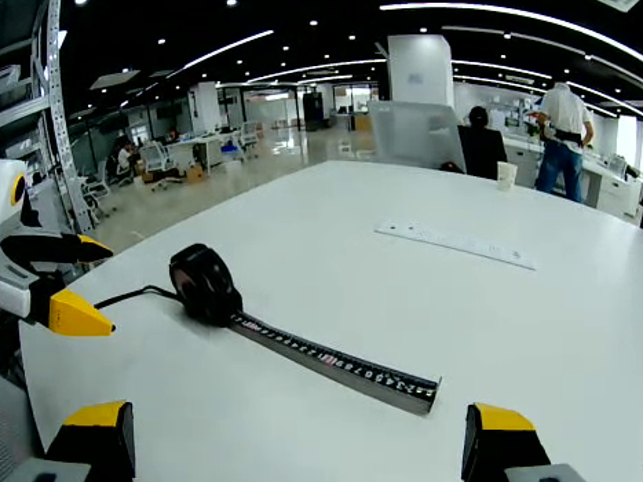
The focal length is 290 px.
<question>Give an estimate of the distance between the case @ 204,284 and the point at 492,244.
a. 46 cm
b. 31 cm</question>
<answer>a</answer>
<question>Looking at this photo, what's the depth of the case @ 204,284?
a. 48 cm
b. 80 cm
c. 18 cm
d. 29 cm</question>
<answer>d</answer>
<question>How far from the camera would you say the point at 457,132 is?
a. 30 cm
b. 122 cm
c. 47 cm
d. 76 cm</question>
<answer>b</answer>
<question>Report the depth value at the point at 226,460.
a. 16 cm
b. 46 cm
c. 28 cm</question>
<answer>a</answer>
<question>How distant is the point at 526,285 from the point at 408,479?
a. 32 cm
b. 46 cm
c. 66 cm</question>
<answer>a</answer>
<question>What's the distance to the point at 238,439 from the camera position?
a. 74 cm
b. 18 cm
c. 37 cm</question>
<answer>b</answer>
